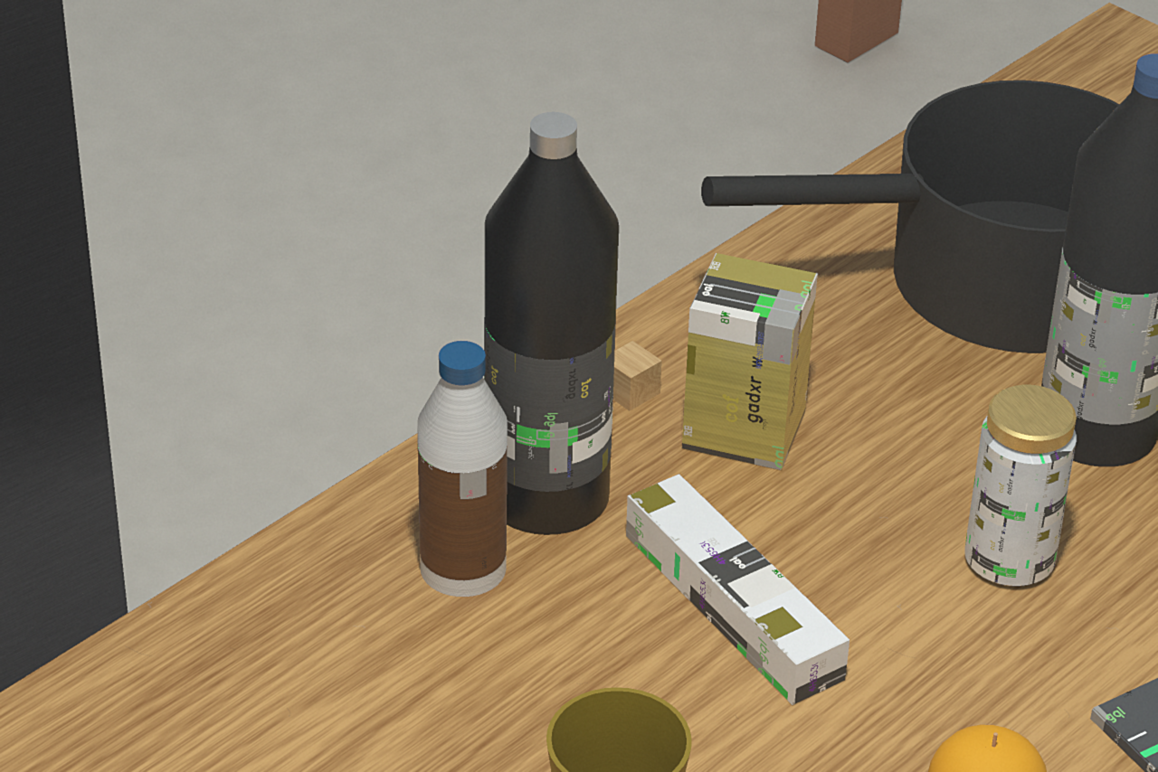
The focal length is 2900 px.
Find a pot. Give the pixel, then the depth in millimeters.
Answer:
(983,174), 2298 millimeters

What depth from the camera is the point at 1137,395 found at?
2032mm

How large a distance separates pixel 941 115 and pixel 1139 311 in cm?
31.9

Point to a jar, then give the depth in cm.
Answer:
(1020,485), 190.8 cm

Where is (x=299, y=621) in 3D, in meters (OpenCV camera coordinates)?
(-0.186, 0.157, 1.931)

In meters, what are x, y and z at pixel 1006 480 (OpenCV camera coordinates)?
(0.282, 0.062, 1.910)

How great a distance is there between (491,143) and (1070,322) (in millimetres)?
1786

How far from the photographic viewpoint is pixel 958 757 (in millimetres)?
1761

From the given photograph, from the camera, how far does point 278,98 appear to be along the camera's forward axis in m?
3.789

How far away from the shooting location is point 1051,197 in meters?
2.306

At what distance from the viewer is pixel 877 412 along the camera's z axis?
211.3cm

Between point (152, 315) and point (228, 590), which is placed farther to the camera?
point (152, 315)

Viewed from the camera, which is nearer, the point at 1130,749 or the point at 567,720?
the point at 567,720

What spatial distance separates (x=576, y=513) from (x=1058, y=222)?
53.0 cm

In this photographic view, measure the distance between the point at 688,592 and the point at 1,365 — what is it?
3.093 feet

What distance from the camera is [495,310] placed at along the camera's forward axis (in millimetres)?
1903

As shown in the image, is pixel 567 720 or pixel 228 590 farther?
pixel 228 590

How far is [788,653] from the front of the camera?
186.3 centimetres

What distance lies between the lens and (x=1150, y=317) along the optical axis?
198.8 cm
